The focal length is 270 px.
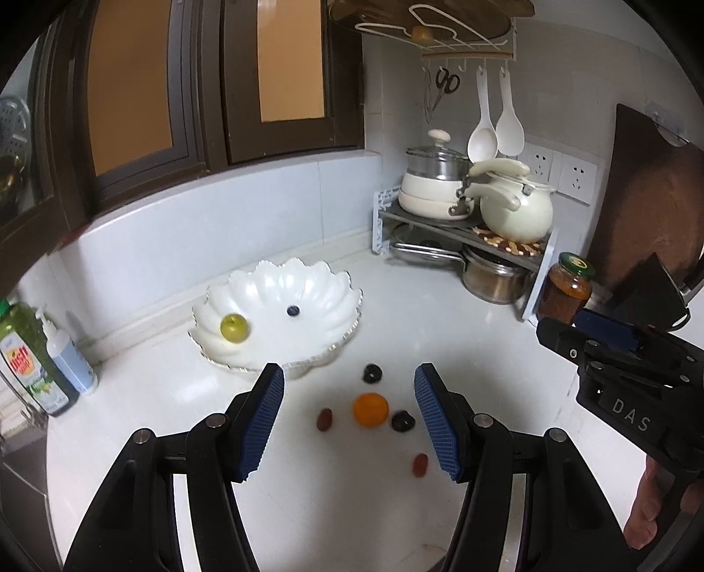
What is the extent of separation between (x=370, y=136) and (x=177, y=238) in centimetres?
51.6

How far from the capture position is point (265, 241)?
0.539m

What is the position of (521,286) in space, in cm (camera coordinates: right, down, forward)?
(35.7, -2.6, 47.8)

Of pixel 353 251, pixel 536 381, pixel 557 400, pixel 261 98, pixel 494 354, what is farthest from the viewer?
pixel 353 251

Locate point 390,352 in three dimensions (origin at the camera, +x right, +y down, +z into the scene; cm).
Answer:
(6.7, 8.4, 41.6)

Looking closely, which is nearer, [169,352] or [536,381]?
[536,381]

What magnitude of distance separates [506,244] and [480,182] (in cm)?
13.8

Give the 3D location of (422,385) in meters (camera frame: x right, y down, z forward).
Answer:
(0.030, 0.035, 0.102)

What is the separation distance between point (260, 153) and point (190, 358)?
0.429m

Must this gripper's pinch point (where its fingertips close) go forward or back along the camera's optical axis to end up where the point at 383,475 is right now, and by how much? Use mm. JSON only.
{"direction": "forward", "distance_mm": 128}

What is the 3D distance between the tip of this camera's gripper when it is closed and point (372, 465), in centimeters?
21.3

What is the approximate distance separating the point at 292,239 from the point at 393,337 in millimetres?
308

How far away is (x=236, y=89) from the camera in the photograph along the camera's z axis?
0.382 m

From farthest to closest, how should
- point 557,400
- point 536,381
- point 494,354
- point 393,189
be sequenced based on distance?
point 393,189 → point 494,354 → point 536,381 → point 557,400

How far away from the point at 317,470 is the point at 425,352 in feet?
0.797

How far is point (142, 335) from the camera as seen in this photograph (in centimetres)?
42.6

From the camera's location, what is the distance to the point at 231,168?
0.472 meters

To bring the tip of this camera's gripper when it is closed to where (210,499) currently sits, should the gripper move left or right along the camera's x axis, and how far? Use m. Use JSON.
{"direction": "left", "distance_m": 0.032}

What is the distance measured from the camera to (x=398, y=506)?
22.6 cm

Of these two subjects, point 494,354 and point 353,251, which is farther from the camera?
point 353,251

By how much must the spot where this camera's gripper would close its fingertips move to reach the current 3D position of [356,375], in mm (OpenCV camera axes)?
(11, 76, 253)

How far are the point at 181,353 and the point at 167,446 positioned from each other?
43.1 centimetres

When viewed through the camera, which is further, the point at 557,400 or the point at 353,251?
the point at 353,251

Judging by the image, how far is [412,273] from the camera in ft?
1.996

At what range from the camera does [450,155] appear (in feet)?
1.501

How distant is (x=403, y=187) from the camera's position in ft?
1.803

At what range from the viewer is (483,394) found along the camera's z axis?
33.9 cm
